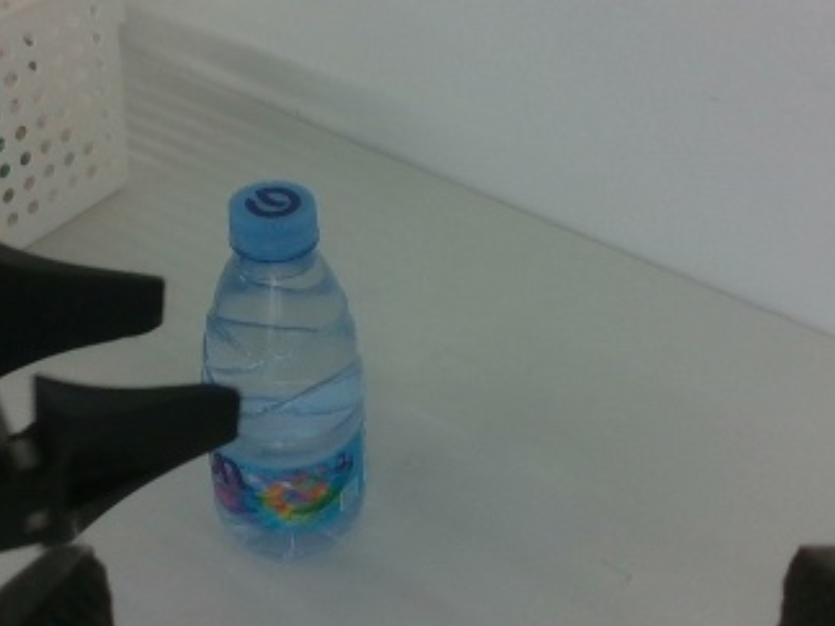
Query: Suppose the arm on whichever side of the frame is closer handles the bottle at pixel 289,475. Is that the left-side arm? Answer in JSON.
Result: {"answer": "yes"}
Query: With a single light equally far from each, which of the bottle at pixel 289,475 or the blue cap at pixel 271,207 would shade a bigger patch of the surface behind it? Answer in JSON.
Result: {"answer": "the bottle"}
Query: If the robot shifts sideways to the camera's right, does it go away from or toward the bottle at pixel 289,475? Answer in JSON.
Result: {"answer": "away from"}
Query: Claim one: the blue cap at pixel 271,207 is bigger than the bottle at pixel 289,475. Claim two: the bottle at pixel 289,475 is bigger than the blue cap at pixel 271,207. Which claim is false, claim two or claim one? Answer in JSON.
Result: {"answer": "claim one"}
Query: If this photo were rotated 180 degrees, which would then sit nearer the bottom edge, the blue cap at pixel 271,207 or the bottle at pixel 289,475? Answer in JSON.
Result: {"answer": "the blue cap"}
